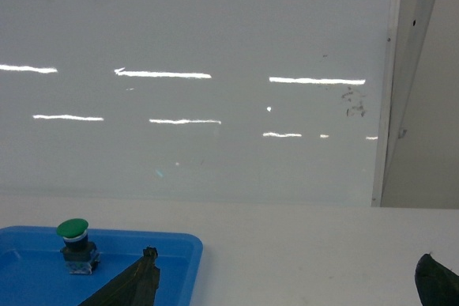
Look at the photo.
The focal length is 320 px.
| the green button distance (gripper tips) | 40.9 centimeters |
